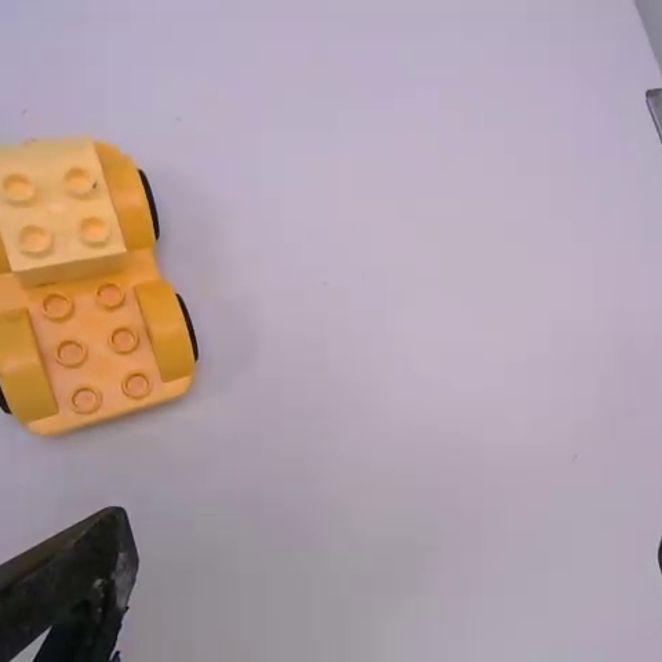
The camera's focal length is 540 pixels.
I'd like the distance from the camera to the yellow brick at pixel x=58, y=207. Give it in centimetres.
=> 16.3 centimeters.
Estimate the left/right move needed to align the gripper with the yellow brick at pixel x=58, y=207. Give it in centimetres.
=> 10.4 centimeters to the left.
